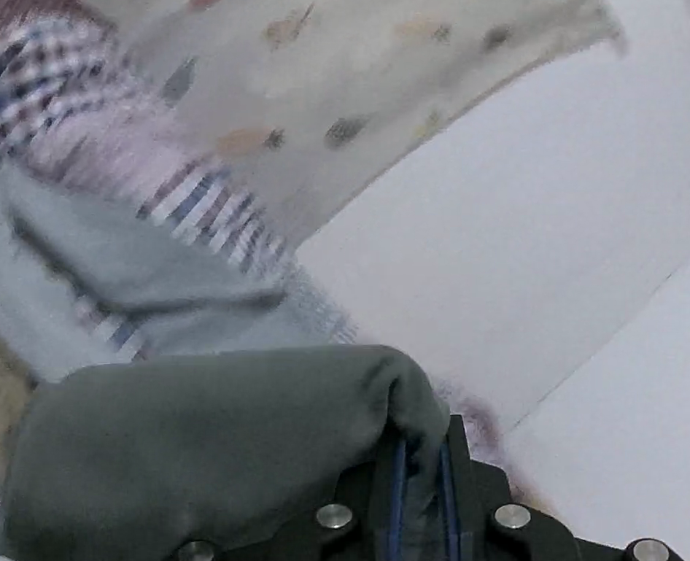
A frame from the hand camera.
sensor-to-pale blue garment located at (121, 260) distance:
0.65 m.
closer to viewer the spot at (556, 461) vs the spot at (171, 329):
The spot at (171, 329).
the spot at (424, 328) distance to camera:
1.42 m.
camera range to the spot at (605, 222):
1.48 m.
estimated 3D distance, the pale blue garment located at (121, 260) to the spot at (605, 222):
1.58 m.
lens-to-spot at (411, 289) distance:
1.38 m.
